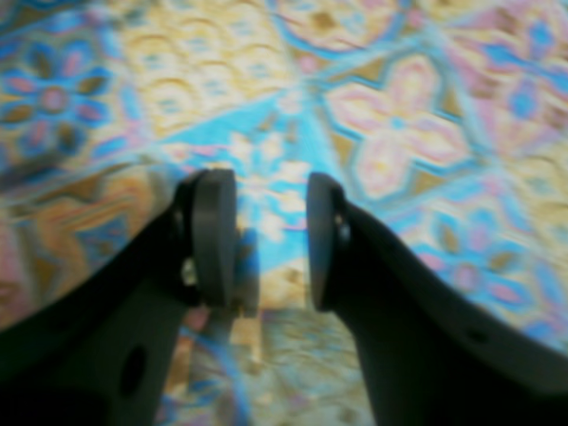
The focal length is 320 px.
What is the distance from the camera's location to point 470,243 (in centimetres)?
18.5

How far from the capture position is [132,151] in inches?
7.06

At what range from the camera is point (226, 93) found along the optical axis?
18.7 centimetres

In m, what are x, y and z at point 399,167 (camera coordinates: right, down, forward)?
(0.065, -0.026, 0.188)

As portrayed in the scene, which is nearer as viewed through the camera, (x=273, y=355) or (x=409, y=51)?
(x=273, y=355)

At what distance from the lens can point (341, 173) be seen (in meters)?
0.186

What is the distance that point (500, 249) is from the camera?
18.6 centimetres

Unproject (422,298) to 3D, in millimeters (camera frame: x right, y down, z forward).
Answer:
(27, 17, 64)

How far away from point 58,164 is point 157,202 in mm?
61

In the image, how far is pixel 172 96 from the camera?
18.5 centimetres

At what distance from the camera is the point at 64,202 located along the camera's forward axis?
173 mm

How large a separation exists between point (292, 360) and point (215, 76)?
16.5 centimetres

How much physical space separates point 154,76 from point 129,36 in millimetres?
30

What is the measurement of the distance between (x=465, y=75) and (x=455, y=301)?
0.181m

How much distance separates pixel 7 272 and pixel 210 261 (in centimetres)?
15.4

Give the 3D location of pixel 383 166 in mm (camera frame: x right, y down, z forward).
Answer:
(56, -26, 188)

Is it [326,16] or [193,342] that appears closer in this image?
[193,342]

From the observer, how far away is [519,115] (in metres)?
0.196

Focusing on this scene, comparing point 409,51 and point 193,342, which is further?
point 409,51

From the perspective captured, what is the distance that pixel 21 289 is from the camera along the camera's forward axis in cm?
16.7

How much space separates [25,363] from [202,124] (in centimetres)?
15.7
